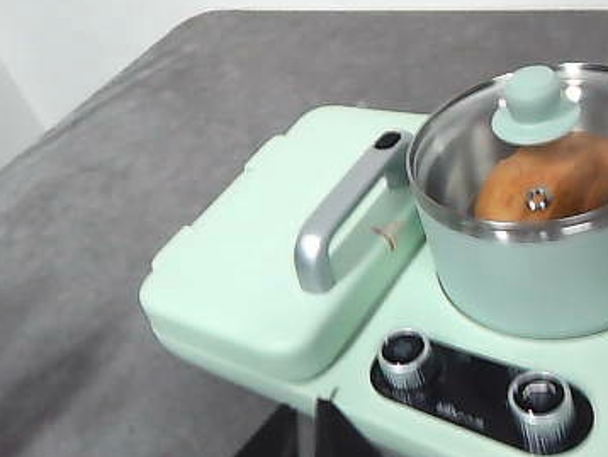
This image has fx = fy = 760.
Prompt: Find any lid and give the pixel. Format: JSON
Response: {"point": [549, 129]}

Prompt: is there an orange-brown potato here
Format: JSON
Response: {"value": true}

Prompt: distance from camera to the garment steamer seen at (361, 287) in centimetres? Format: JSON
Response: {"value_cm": null}

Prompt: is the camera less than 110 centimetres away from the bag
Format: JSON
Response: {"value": null}

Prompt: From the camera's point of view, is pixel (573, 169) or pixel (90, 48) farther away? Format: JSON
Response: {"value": "pixel (90, 48)"}

